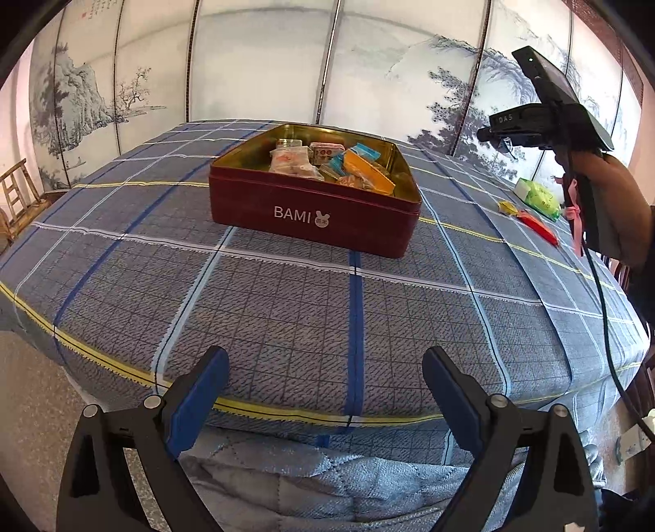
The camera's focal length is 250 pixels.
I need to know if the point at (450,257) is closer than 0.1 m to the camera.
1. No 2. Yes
1.
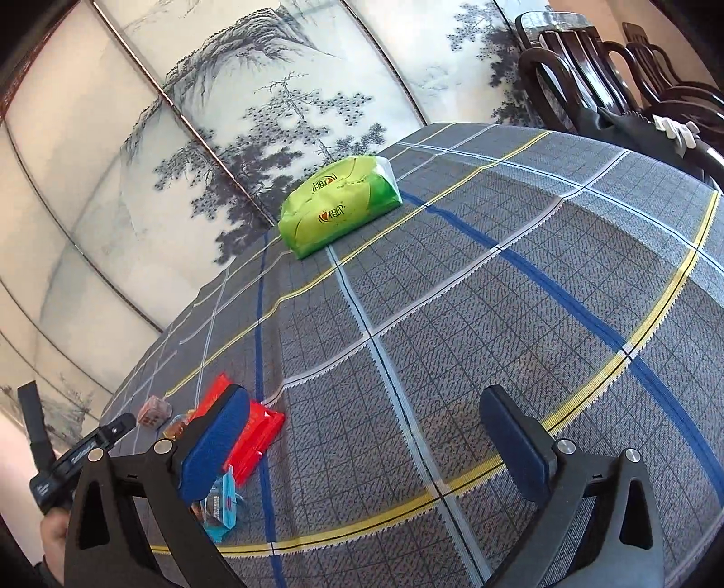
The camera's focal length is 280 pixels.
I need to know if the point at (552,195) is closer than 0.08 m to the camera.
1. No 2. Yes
1.
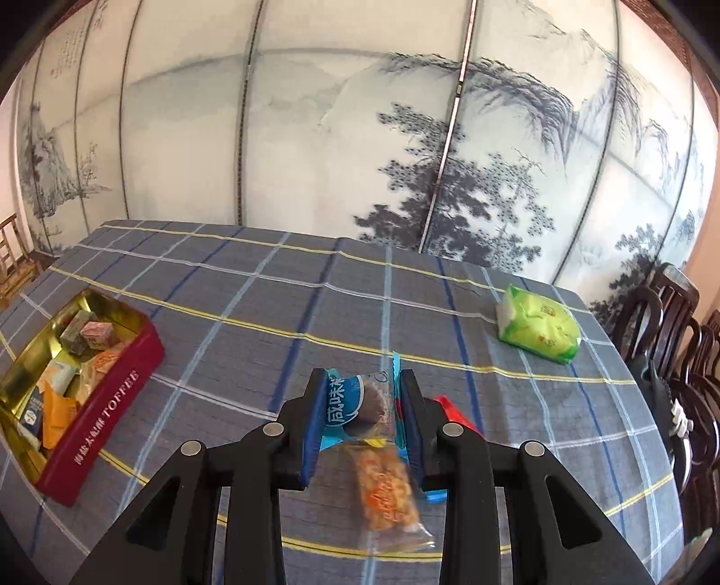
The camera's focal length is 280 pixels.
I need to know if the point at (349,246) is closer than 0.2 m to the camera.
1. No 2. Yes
1.
